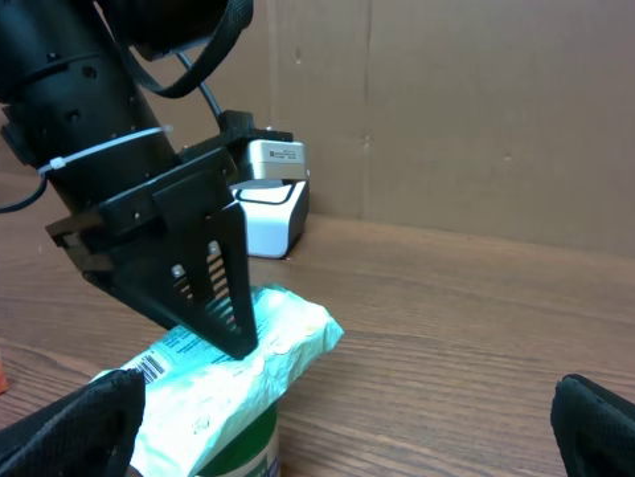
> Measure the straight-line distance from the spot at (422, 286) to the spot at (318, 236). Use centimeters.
17.8 centimeters
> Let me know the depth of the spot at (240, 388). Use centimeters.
20.0 centimeters
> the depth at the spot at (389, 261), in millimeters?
528 millimeters
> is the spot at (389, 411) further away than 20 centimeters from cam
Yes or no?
yes
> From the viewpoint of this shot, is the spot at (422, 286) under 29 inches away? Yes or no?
yes
